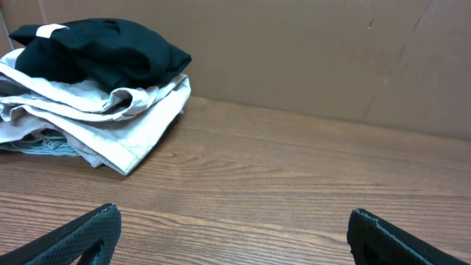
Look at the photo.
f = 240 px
[request] how much do we translate the arm in the plane at right angles to the fingers to target the black garment at (108, 50)
[cm] Round it.
[reply] left by 17 / up by 3
[request] Along the direction of approach, how far does the black garment at (108, 50) lie ahead of the tips, in cm? Round it. Leave out the unit.
[reply] 26
